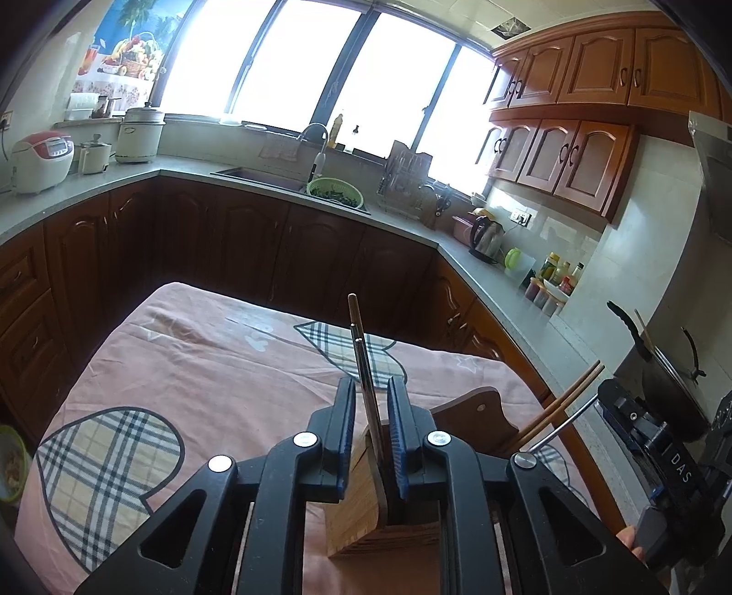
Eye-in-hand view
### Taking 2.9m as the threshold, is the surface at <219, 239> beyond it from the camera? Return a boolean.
false

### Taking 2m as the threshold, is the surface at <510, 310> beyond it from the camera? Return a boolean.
false

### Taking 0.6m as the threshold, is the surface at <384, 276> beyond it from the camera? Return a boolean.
true

